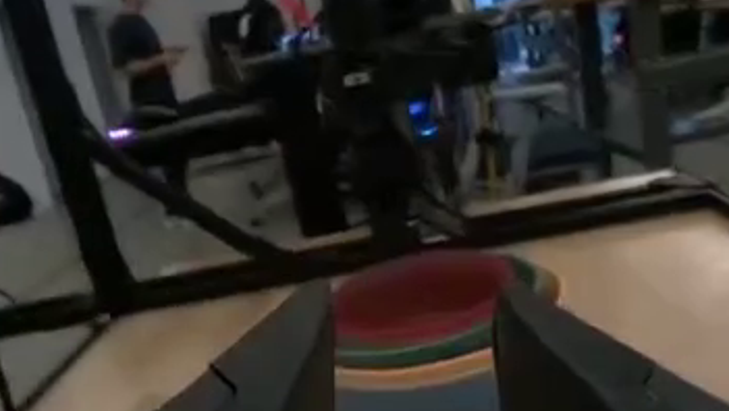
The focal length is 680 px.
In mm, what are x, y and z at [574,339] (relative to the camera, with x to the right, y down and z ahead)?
(25, 16, 82)

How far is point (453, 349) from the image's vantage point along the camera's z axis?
1.140 ft

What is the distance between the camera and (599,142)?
229.9cm

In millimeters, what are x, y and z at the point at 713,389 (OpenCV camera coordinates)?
(228, 120, 449)

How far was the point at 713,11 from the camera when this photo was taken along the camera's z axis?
2.179 metres

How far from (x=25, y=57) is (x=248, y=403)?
787 mm

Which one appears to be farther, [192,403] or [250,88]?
[250,88]

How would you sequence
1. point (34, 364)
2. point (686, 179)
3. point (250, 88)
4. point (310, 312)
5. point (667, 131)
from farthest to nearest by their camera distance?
1. point (667, 131)
2. point (250, 88)
3. point (686, 179)
4. point (34, 364)
5. point (310, 312)

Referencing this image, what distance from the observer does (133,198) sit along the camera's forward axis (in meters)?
0.859

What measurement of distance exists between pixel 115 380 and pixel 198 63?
4417 mm

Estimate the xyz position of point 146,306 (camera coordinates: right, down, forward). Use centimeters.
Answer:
(-27.2, 12.5, 83.6)

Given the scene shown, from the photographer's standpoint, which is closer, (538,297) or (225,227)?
(538,297)

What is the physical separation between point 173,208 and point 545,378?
75.9 centimetres

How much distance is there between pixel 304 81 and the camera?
105.7cm

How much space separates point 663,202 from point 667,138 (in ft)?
4.560

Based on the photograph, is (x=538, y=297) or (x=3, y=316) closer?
(x=538, y=297)

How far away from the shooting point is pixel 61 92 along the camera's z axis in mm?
752

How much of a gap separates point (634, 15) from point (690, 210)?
4.695ft

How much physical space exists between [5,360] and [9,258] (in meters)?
0.216

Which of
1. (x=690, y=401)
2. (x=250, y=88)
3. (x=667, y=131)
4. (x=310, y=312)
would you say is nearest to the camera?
(x=690, y=401)

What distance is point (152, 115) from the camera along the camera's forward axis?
1.149 metres

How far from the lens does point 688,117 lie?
91.11 inches

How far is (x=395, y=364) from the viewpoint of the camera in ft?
1.145
